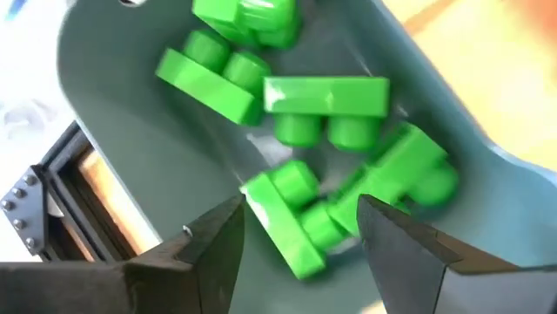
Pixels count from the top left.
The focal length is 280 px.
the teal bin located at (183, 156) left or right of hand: left
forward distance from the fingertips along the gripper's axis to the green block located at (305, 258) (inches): 1.5
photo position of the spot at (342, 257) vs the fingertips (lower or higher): lower
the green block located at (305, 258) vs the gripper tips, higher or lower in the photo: lower
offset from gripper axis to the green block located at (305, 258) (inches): right 0.2, then down 2.2
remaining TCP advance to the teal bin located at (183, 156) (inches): 3.1
